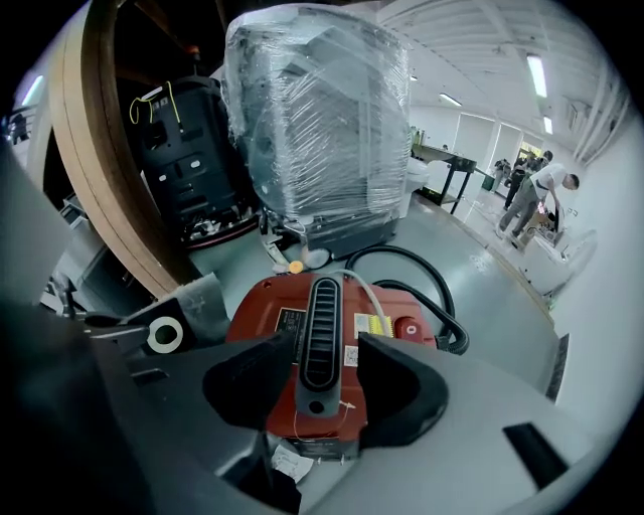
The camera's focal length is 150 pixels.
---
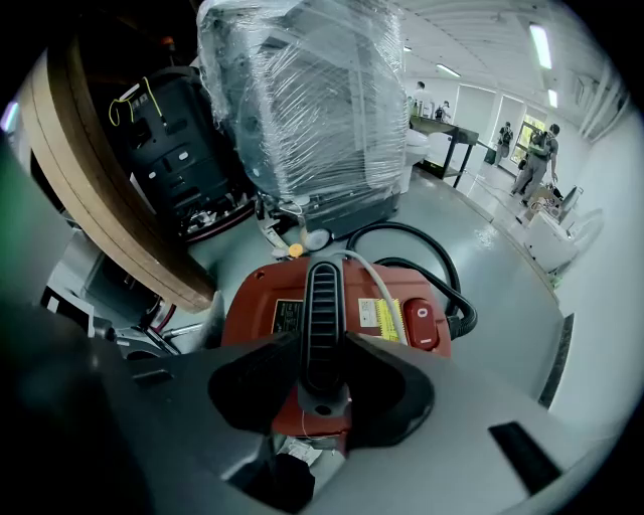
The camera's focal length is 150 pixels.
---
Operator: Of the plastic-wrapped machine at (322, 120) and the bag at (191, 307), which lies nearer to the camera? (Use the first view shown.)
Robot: Pretty sure it's the bag.
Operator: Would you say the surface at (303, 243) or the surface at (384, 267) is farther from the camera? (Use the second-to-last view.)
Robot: The surface at (384, 267) is further away.
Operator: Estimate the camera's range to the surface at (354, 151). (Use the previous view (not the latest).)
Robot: Depth: 43.3 centimeters.
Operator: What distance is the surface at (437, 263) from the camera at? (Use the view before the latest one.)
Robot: Maybe 75.8 centimeters.
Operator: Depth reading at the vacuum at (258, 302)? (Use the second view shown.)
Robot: I'd estimate 14.6 centimeters.
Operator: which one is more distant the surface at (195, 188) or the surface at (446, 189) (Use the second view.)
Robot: That would be the surface at (446, 189).
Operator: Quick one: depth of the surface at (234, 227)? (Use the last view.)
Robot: Somewhere near 91.9 centimeters.
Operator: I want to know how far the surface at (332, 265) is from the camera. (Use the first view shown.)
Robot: It's roughly 76.6 centimeters from the lens.
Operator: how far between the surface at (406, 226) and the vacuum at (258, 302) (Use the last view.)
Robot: It's about 85.1 centimeters.
